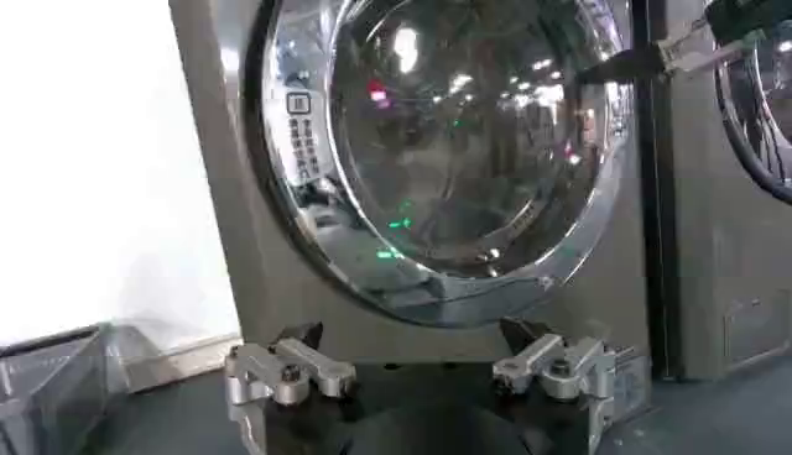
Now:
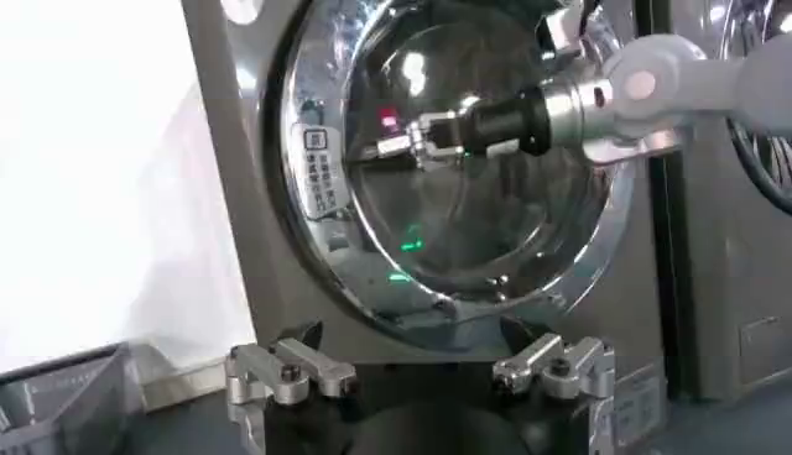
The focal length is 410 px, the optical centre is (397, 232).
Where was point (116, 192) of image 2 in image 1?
[96, 168]
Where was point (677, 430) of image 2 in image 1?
[660, 410]
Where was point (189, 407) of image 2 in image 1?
[177, 388]
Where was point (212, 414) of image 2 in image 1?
[199, 396]
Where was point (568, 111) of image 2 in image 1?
moved
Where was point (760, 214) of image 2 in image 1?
[749, 196]
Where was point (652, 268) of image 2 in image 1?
[641, 249]
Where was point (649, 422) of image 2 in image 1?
[631, 402]
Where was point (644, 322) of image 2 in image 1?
[631, 302]
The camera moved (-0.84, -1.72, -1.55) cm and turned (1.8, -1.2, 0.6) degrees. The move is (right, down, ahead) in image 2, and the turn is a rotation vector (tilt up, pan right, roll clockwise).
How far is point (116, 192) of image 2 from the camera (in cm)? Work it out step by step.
In image 1: (96, 168)
Lens distortion: small
Without the rotation = (96, 168) rotated by (-1.8, 1.2, -0.6) degrees = (110, 185)
Parallax in y = 185 - 192 = -7 px, too small to triangulate
Depth by eye ≈ 110.6 cm
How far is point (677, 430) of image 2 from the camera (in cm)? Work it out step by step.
In image 1: (660, 410)
Lens distortion: small
Without the rotation = (660, 410) rotated by (-1.8, 1.2, -0.6) degrees = (678, 425)
Parallax in y = 425 - 430 = -5 px, too small to triangulate
Depth by eye ≈ 73.7 cm
